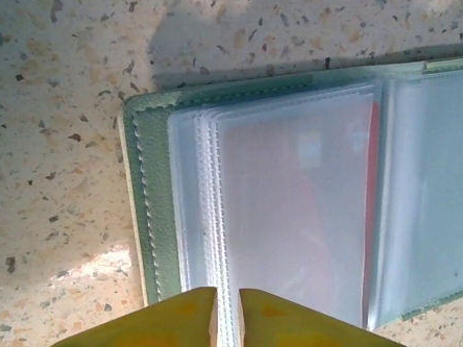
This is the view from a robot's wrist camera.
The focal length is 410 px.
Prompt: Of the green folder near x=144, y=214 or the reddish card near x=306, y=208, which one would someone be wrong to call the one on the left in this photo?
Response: The reddish card.

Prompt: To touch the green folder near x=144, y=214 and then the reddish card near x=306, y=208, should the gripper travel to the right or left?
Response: Right.

